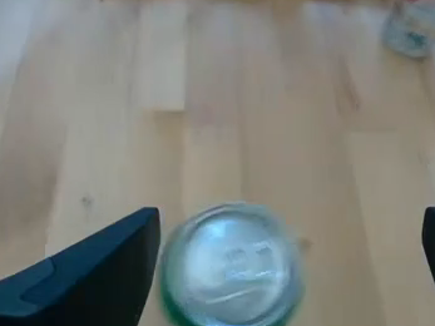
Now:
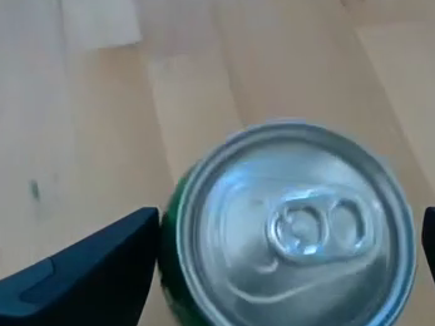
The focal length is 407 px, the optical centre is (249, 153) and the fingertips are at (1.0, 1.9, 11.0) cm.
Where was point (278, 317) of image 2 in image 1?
[222, 310]
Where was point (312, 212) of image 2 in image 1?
[244, 255]
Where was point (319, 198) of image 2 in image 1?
[248, 248]
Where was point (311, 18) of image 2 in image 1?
[313, 116]
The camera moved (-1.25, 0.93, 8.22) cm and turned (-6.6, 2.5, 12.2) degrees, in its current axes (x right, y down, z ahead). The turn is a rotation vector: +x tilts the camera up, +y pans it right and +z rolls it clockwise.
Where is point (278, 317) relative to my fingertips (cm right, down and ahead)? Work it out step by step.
Same point in image 1: (222, 310)
Lens distortion: small
Without the rotation = (222, 310) rotated by (6.6, -2.5, -12.2) degrees = (233, 263)
Disparity in y = 263 - 317 = -54 px
Pixels from centre = 263 - 153 = 110 px
Depth = (focal length * move down - pixels from centre * move ahead) / disparity = (407 * 0.93 - 110 * 8.22) / (-54) = (378.51 - 904.2) / (-54) = -525.69 / (-54) = 9.7 cm
Right of the camera = (x - centre x) * depth / focal length = (278 - 249) * 9.7 / 407 = 0.7 cm
Down from the camera = (y - centre y) * depth / focal length = (317 - 153) * 9.7 / 407 = 3.9 cm
From the fingertips = (right, down, depth) - fingertips = (0.7, 3.9, 9.7) - (1.0, 1.9, 11.0) = (-0.3, 2.0, -1.3) cm
Is that point where the fingertips would close? maybe
